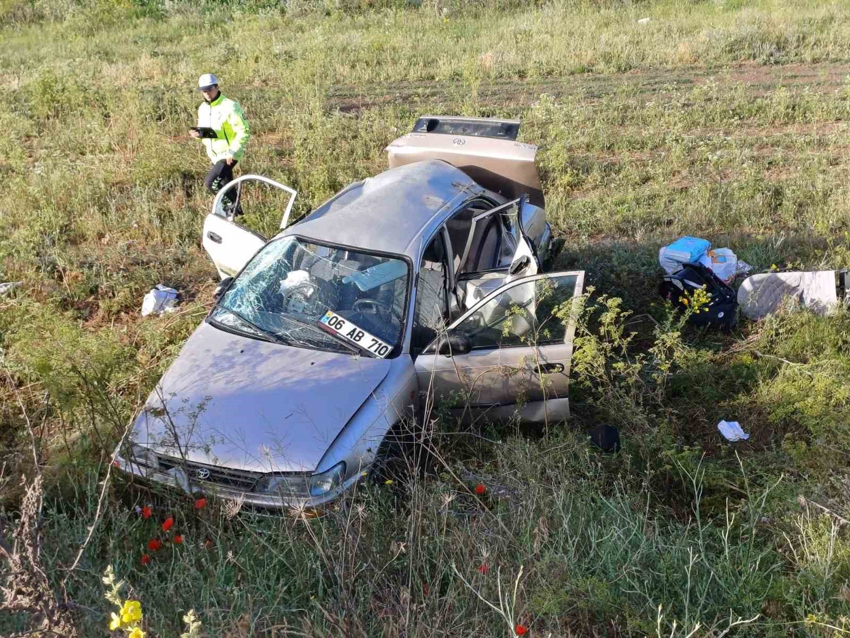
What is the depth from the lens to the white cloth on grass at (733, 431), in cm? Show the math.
Edge pixels: (722, 420), (740, 441)
Real span across the view ≈ 19.0 cm
Span in the image = √((740 - 722)² + (441 - 420)²) = 28 px
Focal length ≈ 750 px
Distance = focal length · real span / span in the image = 750 · 19.0 / 28 = 508.9 cm
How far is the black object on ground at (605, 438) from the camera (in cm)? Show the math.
Edge pixels: (590, 438), (619, 438)
Real span across the view ≈ 18.8 cm
Span in the image = 619 - 590 = 29 px
Distance = focal length · real span / span in the image = 750 · 18.8 / 29 = 486.2 cm
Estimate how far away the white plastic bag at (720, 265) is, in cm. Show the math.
Edge pixels: (725, 247), (725, 283)
Real span across the view ≈ 33.1 cm
Span in the image = 283 - 247 = 36 px
Distance = focal length · real span / span in the image = 750 · 33.1 / 36 = 689.6 cm
